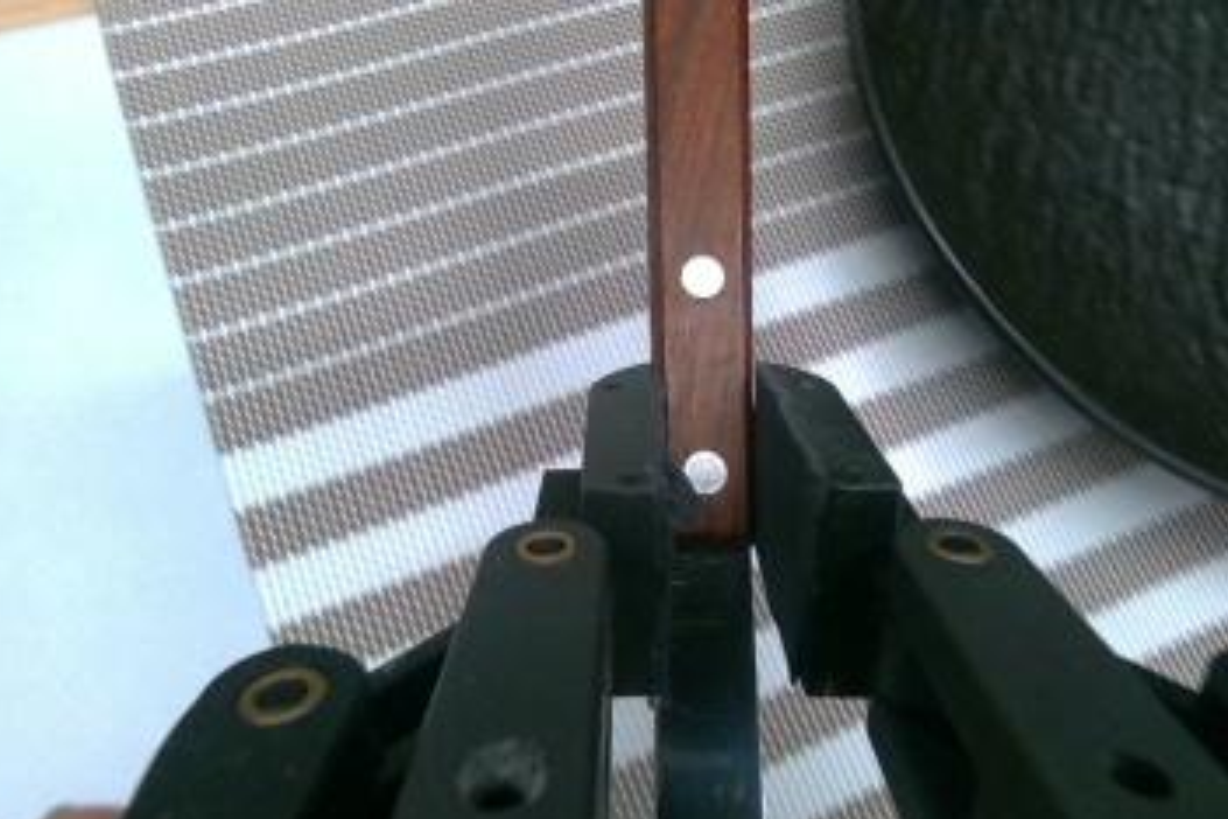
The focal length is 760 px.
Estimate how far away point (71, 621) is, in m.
0.134
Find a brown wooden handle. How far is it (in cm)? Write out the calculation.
Position in the image: (694, 229)
Edge pixels: (654, 273), (752, 271)
Span in the image = √((752 - 654)² + (273 - 271)²) = 98 px
Actual span ≈ 1.3 cm
Distance from the camera = focal length · actual span / span in the image = 760 · 1.3 / 98 = 10.1 cm
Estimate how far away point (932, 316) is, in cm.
16.4
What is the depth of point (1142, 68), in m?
0.175
